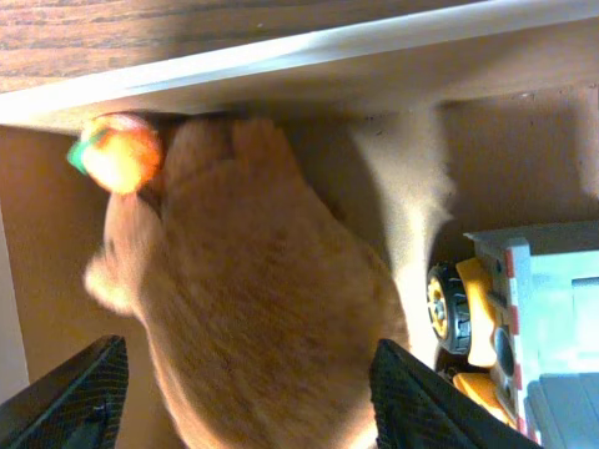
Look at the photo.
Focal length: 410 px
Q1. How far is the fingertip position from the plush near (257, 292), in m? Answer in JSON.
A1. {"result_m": 0.023}

